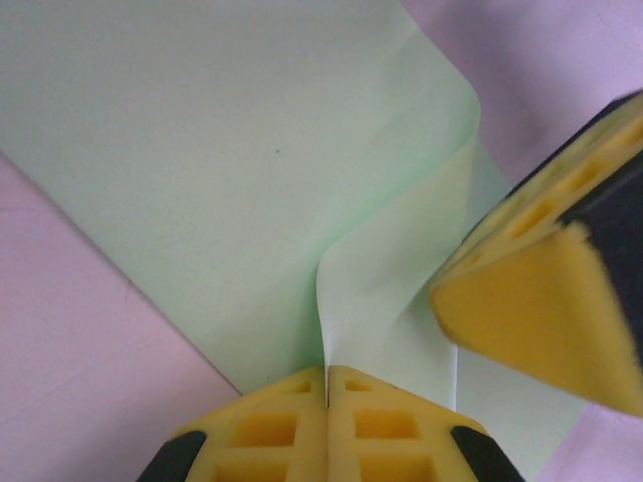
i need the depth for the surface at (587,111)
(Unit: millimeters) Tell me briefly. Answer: The distance between the lens and the surface at (587,111) is 149 mm.
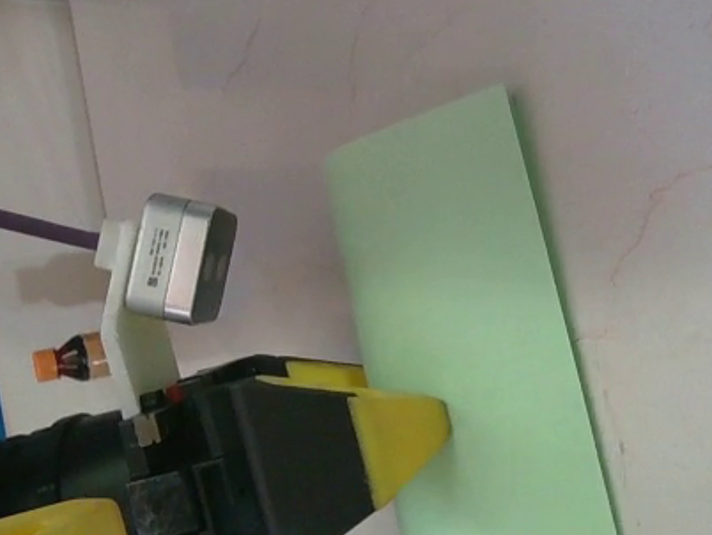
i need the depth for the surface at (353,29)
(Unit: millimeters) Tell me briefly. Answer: The distance between the lens and the surface at (353,29) is 306 mm.
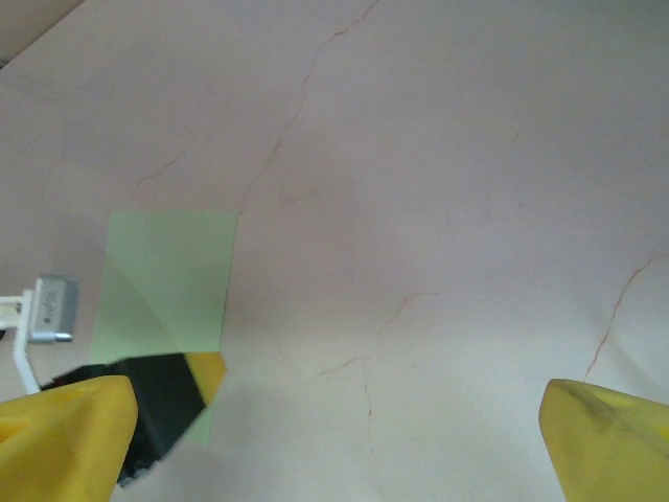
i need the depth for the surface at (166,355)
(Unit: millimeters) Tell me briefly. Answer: The distance between the lens and the surface at (166,355) is 241 mm.
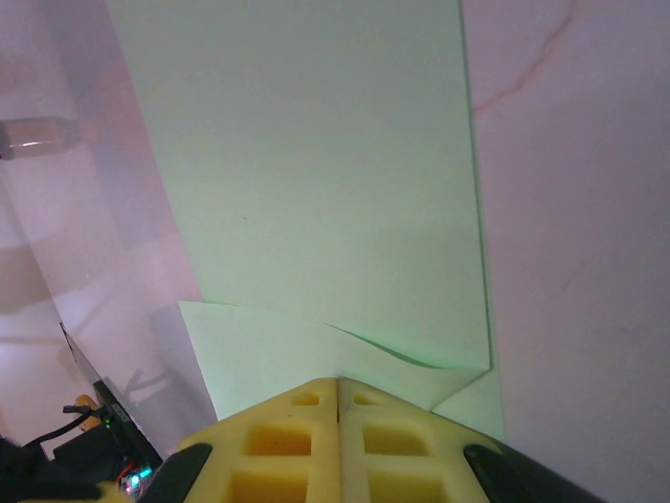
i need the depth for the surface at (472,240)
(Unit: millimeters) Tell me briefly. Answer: The distance between the lens and the surface at (472,240) is 57 mm.
